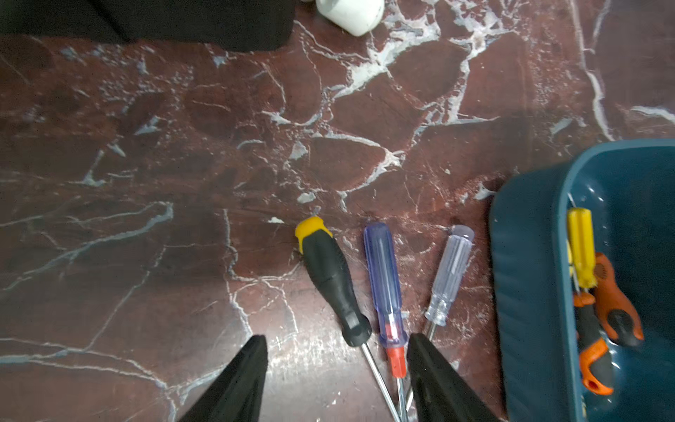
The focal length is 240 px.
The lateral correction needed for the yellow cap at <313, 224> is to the left.
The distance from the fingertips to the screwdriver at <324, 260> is 2.2 inches.
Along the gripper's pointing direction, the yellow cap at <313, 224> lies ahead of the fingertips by 2.6 inches.
